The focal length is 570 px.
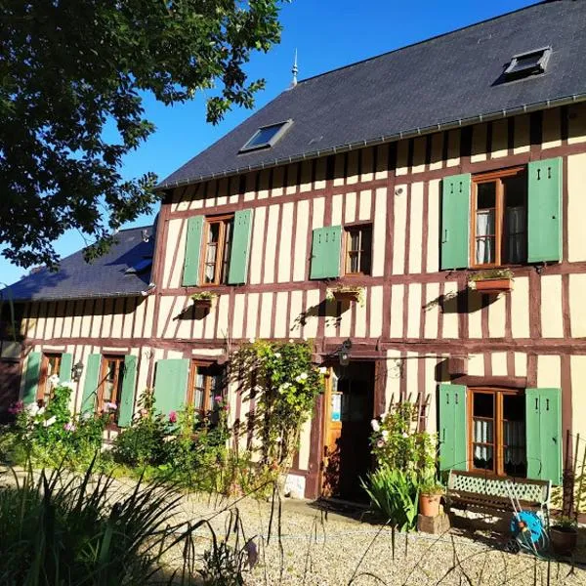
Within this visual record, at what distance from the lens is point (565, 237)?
19.2 ft

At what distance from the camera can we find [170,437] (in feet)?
27.8

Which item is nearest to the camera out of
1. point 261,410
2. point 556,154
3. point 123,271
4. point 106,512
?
point 106,512

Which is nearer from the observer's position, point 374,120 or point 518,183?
point 518,183

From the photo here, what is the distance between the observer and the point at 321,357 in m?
7.38

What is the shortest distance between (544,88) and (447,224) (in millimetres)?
1801

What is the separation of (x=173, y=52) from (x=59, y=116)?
5.97 ft

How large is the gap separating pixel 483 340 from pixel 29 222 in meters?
6.04

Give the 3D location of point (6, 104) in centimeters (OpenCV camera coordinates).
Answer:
(-278, -182, 548)

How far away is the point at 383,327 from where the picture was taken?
695 cm

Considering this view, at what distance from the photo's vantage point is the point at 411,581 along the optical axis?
409 cm

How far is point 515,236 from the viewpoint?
6312 mm

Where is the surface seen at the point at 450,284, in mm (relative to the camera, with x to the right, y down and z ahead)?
(1819, -96, 6520)

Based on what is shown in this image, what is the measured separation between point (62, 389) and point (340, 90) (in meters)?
6.89

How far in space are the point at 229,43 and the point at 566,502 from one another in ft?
19.7

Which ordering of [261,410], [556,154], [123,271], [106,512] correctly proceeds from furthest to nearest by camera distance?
[123,271]
[261,410]
[556,154]
[106,512]

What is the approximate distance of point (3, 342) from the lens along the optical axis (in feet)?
39.2

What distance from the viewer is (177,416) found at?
845cm

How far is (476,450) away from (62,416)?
6084 mm

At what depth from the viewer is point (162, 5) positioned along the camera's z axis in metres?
5.36

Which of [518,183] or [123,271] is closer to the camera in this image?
[518,183]

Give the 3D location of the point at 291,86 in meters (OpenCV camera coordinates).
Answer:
(-0.03, -4.20, 11.48)

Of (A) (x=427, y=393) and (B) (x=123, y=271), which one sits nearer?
(A) (x=427, y=393)
